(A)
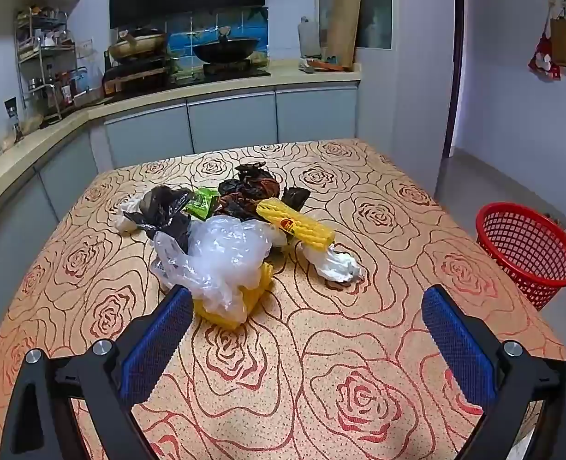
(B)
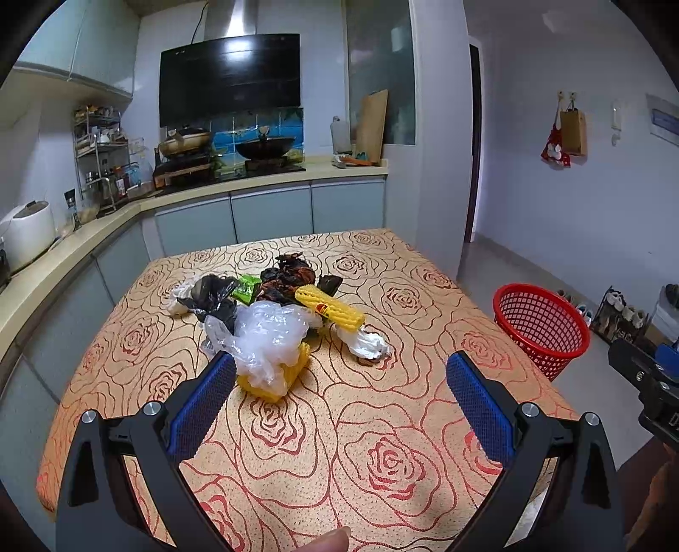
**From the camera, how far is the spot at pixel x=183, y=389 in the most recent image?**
7.6cm

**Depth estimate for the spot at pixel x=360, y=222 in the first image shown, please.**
37.8cm

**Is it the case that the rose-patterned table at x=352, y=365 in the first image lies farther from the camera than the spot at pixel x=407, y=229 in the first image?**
nope

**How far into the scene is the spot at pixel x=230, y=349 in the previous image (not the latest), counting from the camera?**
23.4cm

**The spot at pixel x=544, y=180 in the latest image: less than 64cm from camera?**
nope

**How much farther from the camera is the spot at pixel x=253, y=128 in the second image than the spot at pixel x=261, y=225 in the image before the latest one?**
108.2cm

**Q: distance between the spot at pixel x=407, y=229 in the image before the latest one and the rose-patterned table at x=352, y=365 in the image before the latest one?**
21.4cm

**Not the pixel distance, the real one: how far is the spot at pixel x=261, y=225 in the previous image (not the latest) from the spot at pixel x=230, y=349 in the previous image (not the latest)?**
12.1cm

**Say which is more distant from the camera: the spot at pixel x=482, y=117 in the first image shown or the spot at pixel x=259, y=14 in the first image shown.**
the spot at pixel x=482, y=117 in the first image shown

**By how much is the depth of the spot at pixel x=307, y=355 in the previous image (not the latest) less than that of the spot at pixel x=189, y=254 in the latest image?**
35.9cm

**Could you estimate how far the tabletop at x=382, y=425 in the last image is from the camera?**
22.1cm

